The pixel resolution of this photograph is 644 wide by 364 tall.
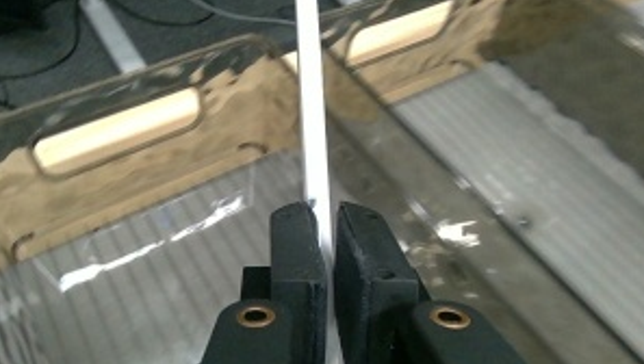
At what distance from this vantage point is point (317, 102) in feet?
0.41

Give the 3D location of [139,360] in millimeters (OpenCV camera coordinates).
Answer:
(-83, 81, 203)

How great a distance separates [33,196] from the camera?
219 mm

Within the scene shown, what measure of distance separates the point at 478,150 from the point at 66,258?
0.819 feet

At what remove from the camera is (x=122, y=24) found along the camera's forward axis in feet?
4.64

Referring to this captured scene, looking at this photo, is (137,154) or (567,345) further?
(137,154)

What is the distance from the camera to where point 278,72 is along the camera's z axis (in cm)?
23.4

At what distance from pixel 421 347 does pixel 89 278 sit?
0.672 feet

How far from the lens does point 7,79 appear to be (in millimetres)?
1229

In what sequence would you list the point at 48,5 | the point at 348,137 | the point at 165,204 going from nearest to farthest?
the point at 348,137 → the point at 165,204 → the point at 48,5

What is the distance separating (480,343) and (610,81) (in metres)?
0.28

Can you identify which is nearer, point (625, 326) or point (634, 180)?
point (625, 326)

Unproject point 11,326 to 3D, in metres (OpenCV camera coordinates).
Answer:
(-0.120, 0.055, 0.168)

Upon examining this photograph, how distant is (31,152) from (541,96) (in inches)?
12.22

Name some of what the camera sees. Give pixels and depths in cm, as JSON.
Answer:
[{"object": "white chopstick", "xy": [315, 94], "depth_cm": 12.7}]

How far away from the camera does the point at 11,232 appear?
0.22 metres

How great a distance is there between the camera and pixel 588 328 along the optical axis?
0.17 metres

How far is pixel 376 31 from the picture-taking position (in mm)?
286
